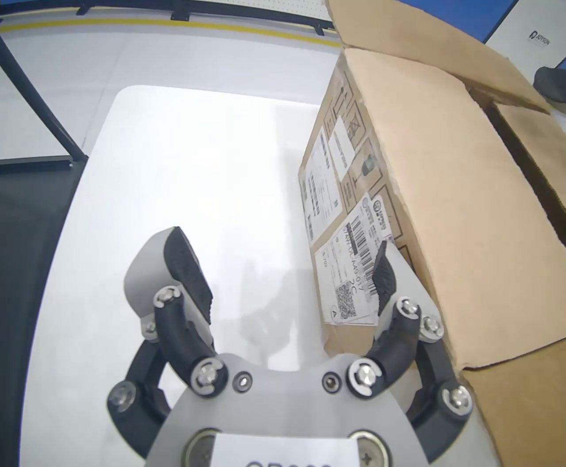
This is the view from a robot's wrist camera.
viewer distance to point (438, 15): 170.2cm.
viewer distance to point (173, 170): 26.9cm.
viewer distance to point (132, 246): 22.1cm.
